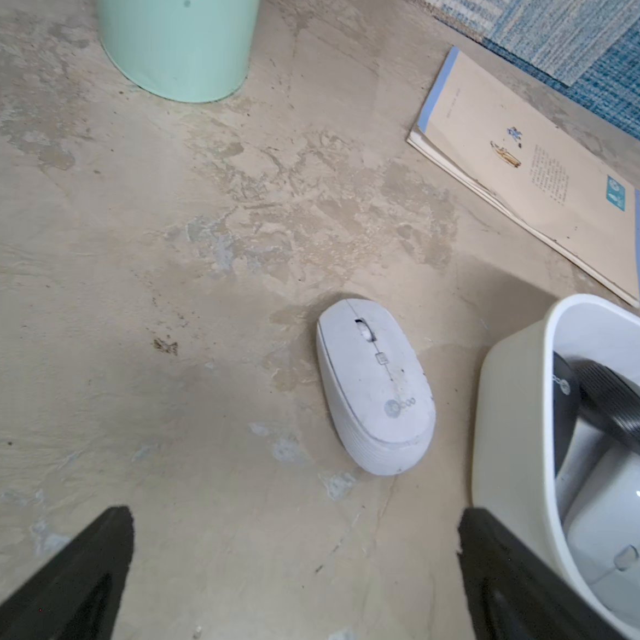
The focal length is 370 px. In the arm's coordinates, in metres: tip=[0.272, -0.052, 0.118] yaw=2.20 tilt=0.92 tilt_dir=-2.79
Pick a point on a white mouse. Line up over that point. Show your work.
White mouse: at (377, 389)
Going straight down, the gripper lands at: (231, 505)
Error right in the image ≈ 0.069 m
Error up in the image ≈ 0.054 m
Image right, in the arm's axes = (cos(yaw), sin(yaw)) = (cos(2.20), sin(2.20)) = (-0.589, 0.808)
Image up, in the arm's axes = (-sin(yaw), cos(yaw)) = (-0.808, -0.589)
Move = error right × image right + error up × image up = 0.069 × (-0.589, 0.808) + 0.054 × (-0.808, -0.589) = (-0.084, 0.024) m
New position = tip + move = (0.272, -0.052) + (-0.084, 0.024) = (0.188, -0.028) m
Length of the move = √((-0.084)² + 0.024²) = 0.087 m
Lined up before the move (within 0.02 m)? 0.087 ≥ 0.02, so no
